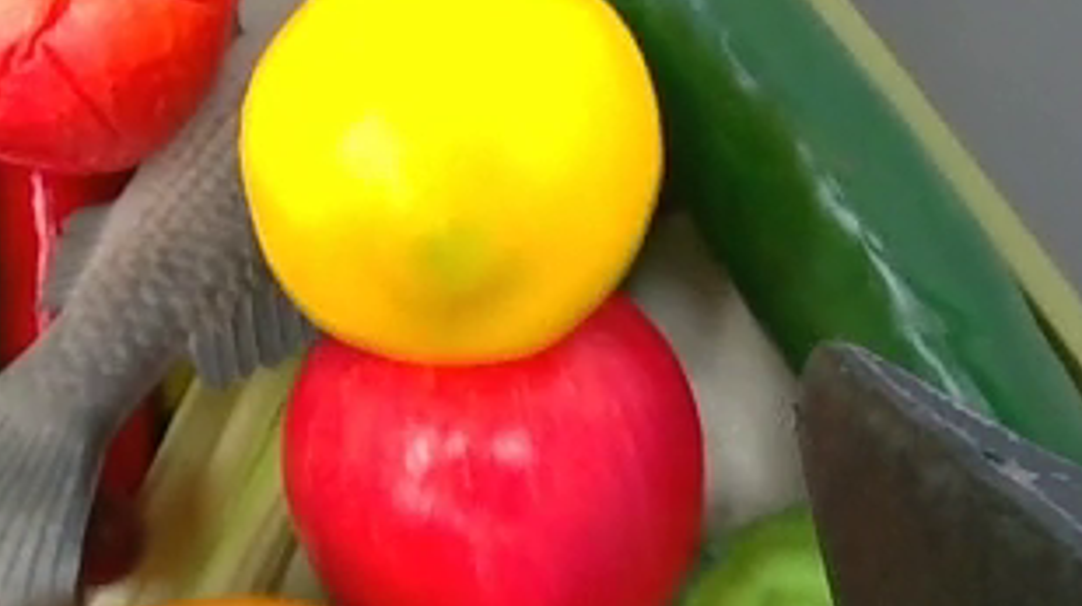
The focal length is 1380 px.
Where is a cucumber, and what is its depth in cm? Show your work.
Location: (835, 229)
Edge pixels: (712, 251), (899, 115)
Span in pixels = sqrt((899 - 712)^2 + (251 - 115)^2) = 231 px
Actual span: about 4.4 cm
Depth = focal length * actual span / span in pixels = 1380 * 4.4 / 231 = 26.3 cm
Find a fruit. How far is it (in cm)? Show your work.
Location: (446, 117)
Edge pixels: (242, 170), (661, 132)
Span in pixels = sqrt((661 - 242)^2 + (170 - 132)^2) = 421 px
Actual span: about 6.7 cm
Depth = focal length * actual span / span in pixels = 1380 * 6.7 / 421 = 22.0 cm
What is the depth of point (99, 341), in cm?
24.9
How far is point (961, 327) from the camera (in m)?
0.236
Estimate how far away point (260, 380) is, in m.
0.274
